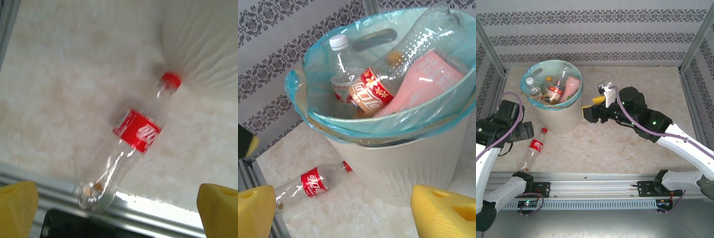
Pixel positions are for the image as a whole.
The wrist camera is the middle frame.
Is the point at [311, 193] at a shallower depth than the red-labelled bottle located at [369, 94]?
Answer:
Nope.
Please report the distance between the lens and the bin located at [406, 153].
Answer:
24.8 cm.
How far is the point at [391, 149] from where the picture was taken?
Answer:
23.4 cm.
What is the distance between the camera and the point at [373, 40]?
Answer:
38.1 cm.
Find the depth of the point at [474, 168].
Answer:
42.6 cm.
Ranking the point at [428, 190] and the point at [279, 58] by distance from the camera, which comes out farther?
Answer:
The point at [279, 58].
